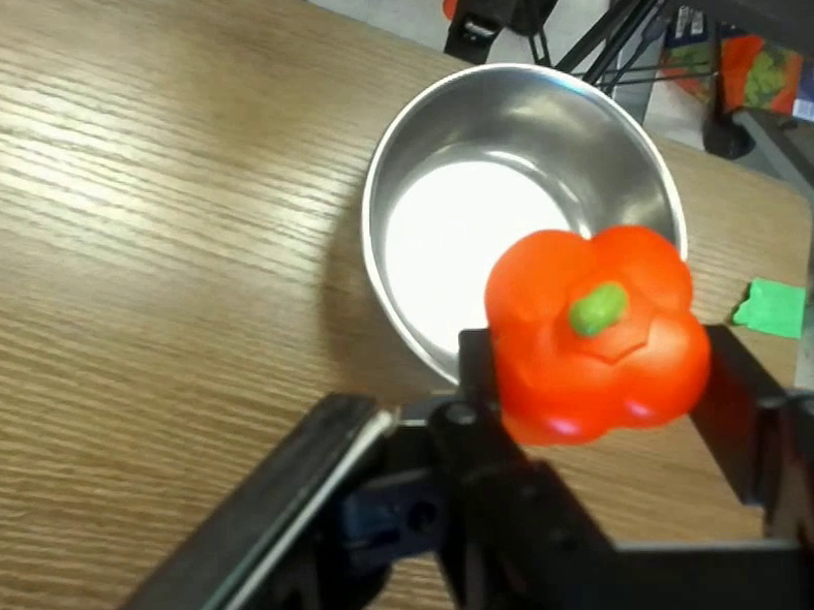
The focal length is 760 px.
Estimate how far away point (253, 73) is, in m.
0.292
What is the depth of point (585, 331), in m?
0.144
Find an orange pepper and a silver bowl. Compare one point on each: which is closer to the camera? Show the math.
Orange pepper: pixel (597, 334), depth ~ 14.5 cm
Silver bowl: pixel (514, 156), depth ~ 31.3 cm
Comparison: 14.5 < 31.3
Answer: orange pepper
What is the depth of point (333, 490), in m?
0.105
